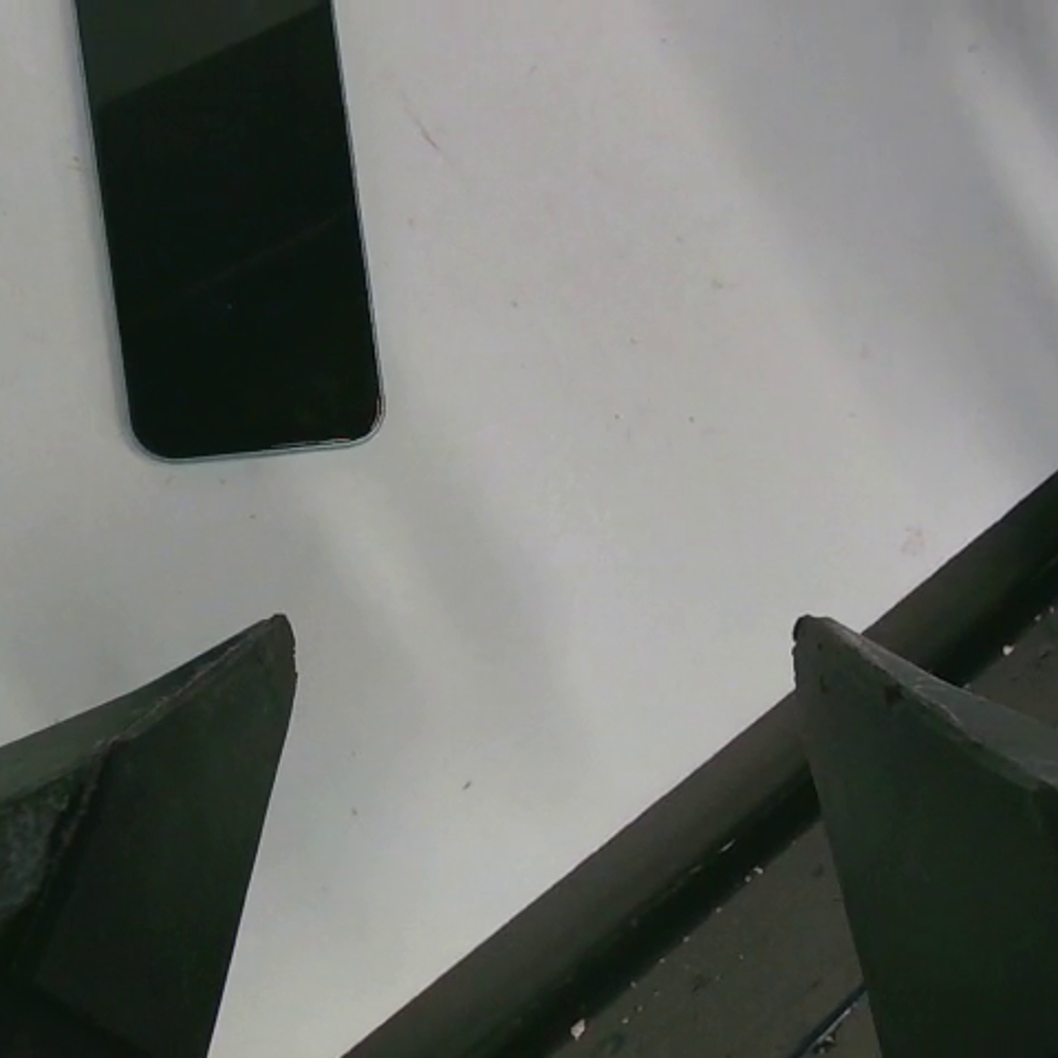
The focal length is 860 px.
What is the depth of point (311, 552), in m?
0.25
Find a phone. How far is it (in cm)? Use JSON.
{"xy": [223, 159], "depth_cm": 24.8}
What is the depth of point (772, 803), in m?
0.30
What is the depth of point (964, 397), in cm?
33.4
